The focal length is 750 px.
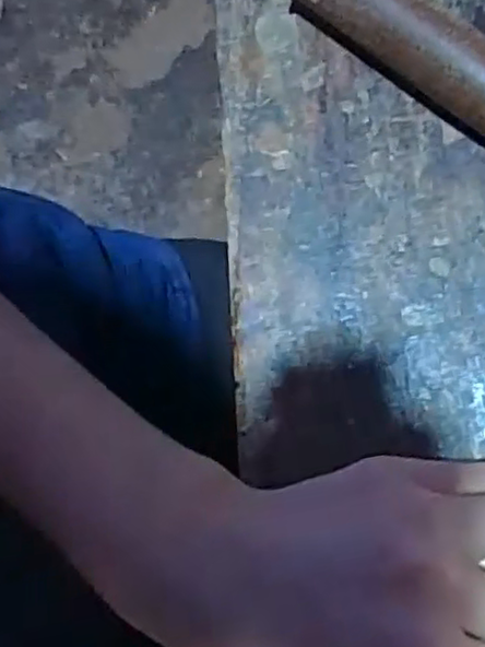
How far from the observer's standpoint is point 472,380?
0.933 feet

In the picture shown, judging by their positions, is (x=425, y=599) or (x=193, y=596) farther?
(x=193, y=596)

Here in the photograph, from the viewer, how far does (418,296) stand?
0.966 ft

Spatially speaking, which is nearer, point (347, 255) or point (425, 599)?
point (425, 599)

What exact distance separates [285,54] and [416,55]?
0.06 metres

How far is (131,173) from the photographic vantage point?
1.08 meters

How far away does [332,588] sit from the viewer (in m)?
0.21

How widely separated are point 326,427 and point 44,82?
37.97 inches

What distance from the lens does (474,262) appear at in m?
0.29

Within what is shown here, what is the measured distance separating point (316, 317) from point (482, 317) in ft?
0.22

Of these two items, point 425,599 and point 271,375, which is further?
point 271,375

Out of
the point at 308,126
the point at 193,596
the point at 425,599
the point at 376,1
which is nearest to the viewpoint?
the point at 425,599

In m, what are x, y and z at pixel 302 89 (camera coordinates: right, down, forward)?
(0.026, -0.102, 0.316)

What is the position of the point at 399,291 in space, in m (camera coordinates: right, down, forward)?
(0.064, -0.013, 0.295)

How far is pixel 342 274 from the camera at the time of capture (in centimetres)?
30.0

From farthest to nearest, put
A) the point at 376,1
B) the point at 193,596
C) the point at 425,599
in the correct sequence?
1. the point at 376,1
2. the point at 193,596
3. the point at 425,599

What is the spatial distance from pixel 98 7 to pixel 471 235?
38.23 inches

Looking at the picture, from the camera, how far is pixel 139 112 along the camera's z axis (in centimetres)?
108.9

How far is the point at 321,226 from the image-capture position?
0.30m

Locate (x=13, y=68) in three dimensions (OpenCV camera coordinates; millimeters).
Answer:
(-331, -379, 1129)

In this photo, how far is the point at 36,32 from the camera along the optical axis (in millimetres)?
1123

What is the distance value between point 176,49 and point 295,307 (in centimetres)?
89.4

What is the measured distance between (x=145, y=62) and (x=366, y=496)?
0.98 metres
